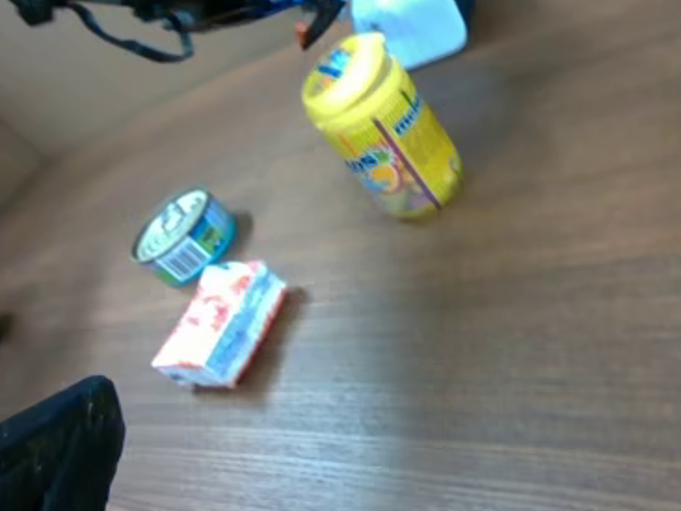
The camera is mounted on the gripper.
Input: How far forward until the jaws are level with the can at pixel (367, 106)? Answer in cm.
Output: Only counting the approach direction, the can at pixel (367, 106) is forward of the fingertip plane by 21.8 cm.
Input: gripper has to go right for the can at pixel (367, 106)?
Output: No.
